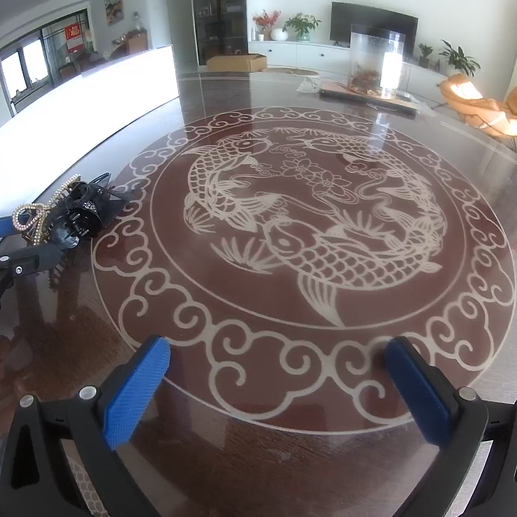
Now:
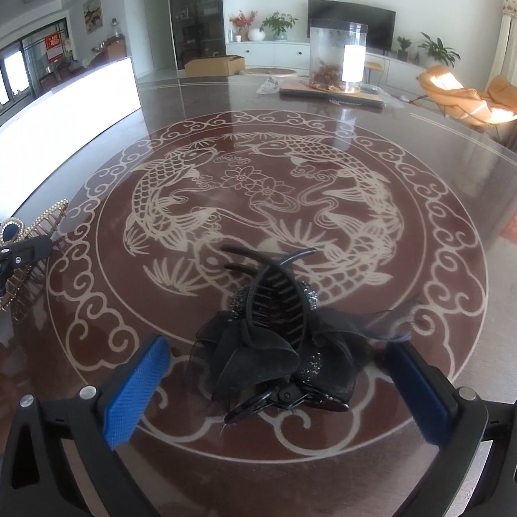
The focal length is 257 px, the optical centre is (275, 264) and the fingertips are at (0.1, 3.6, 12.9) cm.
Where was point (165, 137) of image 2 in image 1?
[213, 125]
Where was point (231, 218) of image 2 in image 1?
[296, 204]
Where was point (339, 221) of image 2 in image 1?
[394, 215]
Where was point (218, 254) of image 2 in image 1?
[289, 236]
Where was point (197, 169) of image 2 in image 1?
[254, 157]
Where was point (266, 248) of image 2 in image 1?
[334, 234]
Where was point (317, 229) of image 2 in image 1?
[376, 220]
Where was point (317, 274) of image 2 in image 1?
[381, 260]
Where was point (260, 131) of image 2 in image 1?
[309, 127]
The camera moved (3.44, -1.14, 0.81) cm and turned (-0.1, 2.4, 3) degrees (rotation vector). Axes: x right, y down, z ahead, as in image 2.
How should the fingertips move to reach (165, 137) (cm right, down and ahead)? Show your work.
In image 1: (213, 125)
Lens distortion: too large to triangulate
Estimated depth ≈ 24.6 cm
Right of the camera ≈ -12.5 cm
Down from the camera ≈ -14.3 cm
Offset = (right, down, depth) - fingertips = (-12.5, -14.3, 24.6) - (0.1, 3.6, 12.9) = (-12.6, -17.9, 11.7) cm
Between the fingers? no
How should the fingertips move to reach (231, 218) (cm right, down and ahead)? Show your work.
In image 1: (296, 204)
Lens distortion: small
With the camera's turn undone = (296, 204) rotated by (0.1, -2.4, -3) degrees = (282, 203)
Shift in x = 282 - 231 = 51 px
Pixels from centre = 282 - 275 = 7 px
Depth = (focal length * move right - pixels from centre * move ahead) / shift = (257 * 3.44 - 7 * 0.81) / 51 = (884.08 - 5.67) / 51 = 878.41 / 51 = 17.2 cm
Right of the camera = (x - centre x) * depth / focal length = (231 - 275) * 17.2 / 257 = -2.9 cm
Down from the camera = (y - centre y) * depth / focal length = (218 - 264) * 17.2 / 257 = -3.1 cm
Offset = (right, down, depth) - fingertips = (-2.9, -3.1, 17.2) - (0.1, 3.6, 12.9) = (-3.0, -6.7, 4.3) cm
Between the fingers? no
